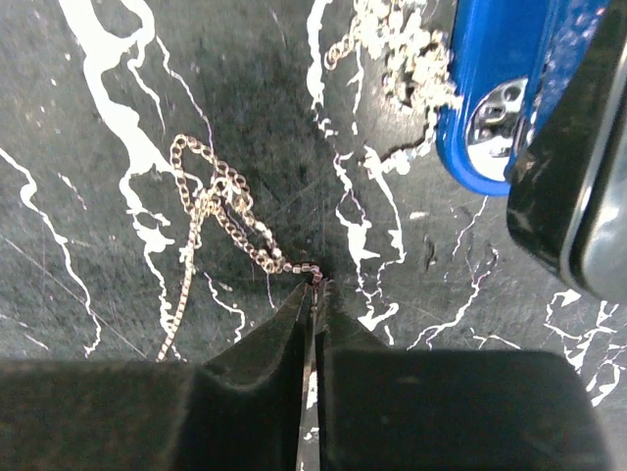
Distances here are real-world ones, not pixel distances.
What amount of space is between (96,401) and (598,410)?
24.5cm

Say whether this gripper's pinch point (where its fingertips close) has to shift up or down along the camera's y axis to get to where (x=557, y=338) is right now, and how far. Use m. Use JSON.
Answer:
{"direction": "down", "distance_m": 0.023}

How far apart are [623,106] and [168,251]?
4.95 inches

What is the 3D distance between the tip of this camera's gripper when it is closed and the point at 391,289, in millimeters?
28

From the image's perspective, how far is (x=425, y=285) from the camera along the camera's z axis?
150 millimetres

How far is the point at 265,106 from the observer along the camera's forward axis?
0.369 feet

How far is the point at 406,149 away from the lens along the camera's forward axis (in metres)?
0.12

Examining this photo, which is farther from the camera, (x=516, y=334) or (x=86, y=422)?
(x=516, y=334)

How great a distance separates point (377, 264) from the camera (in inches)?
5.70

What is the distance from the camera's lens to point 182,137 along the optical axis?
0.12 m

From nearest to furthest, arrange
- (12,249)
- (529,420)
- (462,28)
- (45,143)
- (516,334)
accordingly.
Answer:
(529,420) → (462,28) → (45,143) → (12,249) → (516,334)

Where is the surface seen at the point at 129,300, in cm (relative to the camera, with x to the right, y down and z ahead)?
(-6.5, 2.3, 15.3)

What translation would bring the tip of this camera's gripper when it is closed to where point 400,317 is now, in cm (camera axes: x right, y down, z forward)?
(3.3, 1.2, 1.1)

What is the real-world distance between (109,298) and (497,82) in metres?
0.14

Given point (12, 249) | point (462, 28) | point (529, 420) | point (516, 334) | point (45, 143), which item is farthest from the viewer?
point (516, 334)

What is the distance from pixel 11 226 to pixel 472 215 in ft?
0.47

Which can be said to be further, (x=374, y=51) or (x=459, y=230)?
(x=459, y=230)

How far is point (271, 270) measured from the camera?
0.14 metres

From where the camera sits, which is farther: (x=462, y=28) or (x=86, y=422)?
(x=462, y=28)

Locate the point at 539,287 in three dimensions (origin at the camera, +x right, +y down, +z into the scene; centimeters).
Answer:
(8.4, 1.9, 15.2)

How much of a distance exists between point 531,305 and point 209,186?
0.12m

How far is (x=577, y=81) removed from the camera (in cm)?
6.0

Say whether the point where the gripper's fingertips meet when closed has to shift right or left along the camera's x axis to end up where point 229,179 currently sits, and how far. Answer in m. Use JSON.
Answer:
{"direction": "left", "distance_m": 0.024}

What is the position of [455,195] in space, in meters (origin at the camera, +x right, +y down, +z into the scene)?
(0.044, -0.012, 0.129)

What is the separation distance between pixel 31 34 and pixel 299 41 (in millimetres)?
62

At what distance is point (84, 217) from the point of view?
132mm

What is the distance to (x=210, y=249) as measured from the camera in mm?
140
